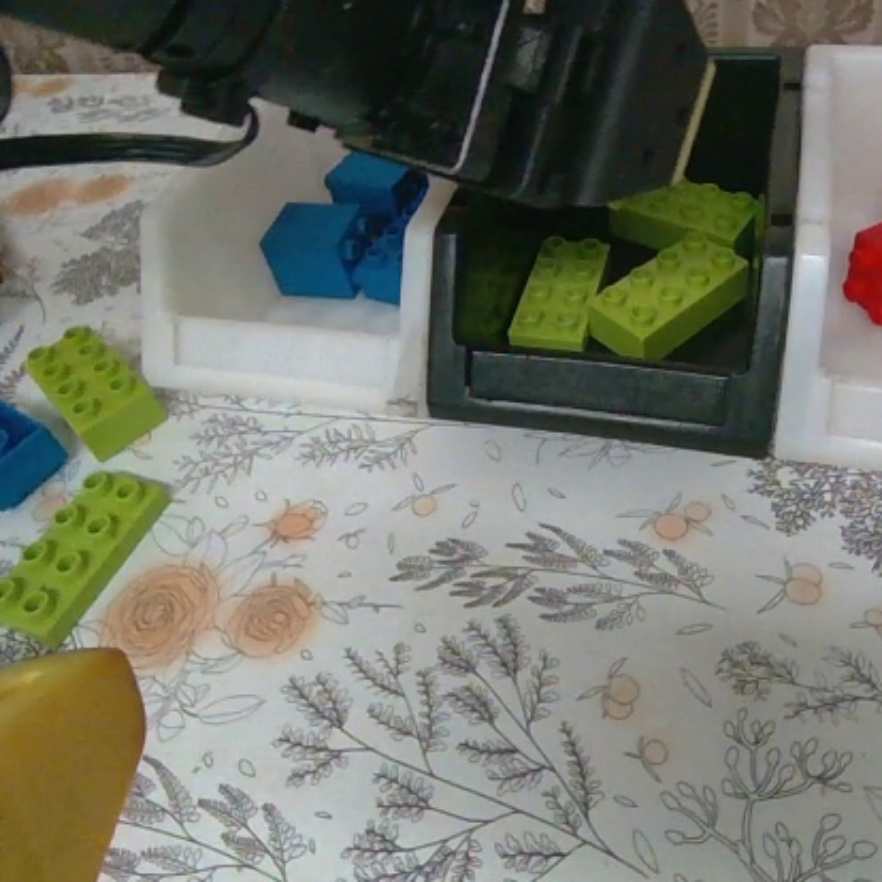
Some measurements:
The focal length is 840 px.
Would moving the lime eight-stud brick @ (695, 280) a bit to the left, as the camera sees it, bring it sideways closer to the small green lego @ (60, 574)?
A. no B. yes
B
If the lime eight-stud brick @ (695, 280) were packed so it is in the same image column as the small green lego @ (60, 574), would that mean pushing it right?
A. yes B. no
B
If you stood behind the camera looking the way it points, which hand would be on the side of the black rectangular plastic bin @ (710, 397): right or left?
A. right B. left
A
